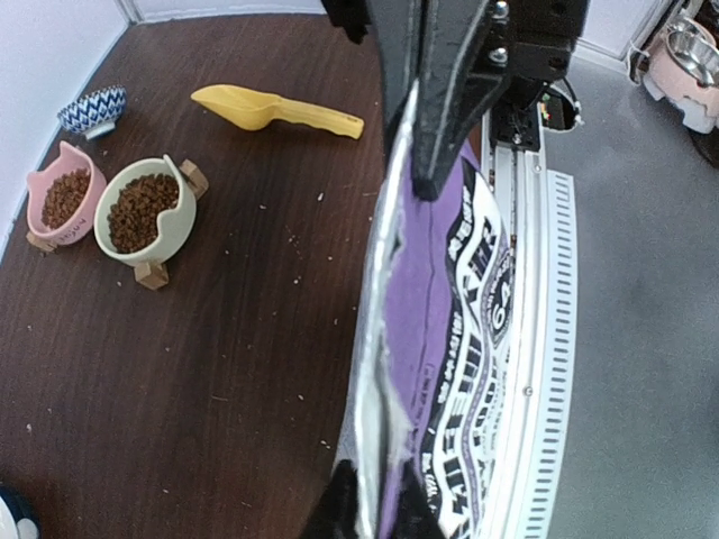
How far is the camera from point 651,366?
1.195ft

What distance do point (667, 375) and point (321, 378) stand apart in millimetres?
421

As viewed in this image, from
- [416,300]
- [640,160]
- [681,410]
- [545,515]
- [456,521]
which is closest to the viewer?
[416,300]

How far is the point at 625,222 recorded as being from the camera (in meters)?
0.419

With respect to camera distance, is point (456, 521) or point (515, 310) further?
point (515, 310)

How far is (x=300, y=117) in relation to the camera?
16.89 inches

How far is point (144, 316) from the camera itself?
0.386 m

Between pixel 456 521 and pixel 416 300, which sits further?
pixel 456 521

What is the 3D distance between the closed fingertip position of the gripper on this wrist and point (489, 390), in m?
0.114

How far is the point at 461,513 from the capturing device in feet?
0.446

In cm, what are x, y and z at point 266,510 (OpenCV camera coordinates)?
(-10.4, 23.4, 32.8)

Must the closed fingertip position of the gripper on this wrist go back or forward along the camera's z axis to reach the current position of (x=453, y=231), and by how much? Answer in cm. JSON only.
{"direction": "forward", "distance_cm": 4.4}

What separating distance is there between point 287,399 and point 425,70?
0.340m

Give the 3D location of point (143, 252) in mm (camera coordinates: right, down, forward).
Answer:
(-239, -30, 350)

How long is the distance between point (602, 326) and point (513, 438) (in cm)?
16.7

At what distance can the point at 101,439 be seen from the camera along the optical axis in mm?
342

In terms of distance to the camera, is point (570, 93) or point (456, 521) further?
point (570, 93)

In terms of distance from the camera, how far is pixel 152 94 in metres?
0.486

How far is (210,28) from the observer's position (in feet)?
1.747

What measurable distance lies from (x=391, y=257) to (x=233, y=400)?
1.123 feet

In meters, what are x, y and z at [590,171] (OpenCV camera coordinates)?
(0.301, -0.149, 0.440)

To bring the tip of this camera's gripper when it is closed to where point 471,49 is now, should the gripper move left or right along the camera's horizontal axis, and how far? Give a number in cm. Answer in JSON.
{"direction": "right", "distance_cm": 2.5}

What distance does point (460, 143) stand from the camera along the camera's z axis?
0.360 feet

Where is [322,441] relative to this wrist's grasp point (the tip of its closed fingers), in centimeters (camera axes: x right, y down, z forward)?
(-4.7, 10.6, 25.7)

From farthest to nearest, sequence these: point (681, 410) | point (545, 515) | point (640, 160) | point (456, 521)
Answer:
1. point (640, 160)
2. point (681, 410)
3. point (545, 515)
4. point (456, 521)

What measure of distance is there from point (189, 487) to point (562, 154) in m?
0.611

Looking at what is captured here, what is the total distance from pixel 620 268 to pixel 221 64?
25.36 inches
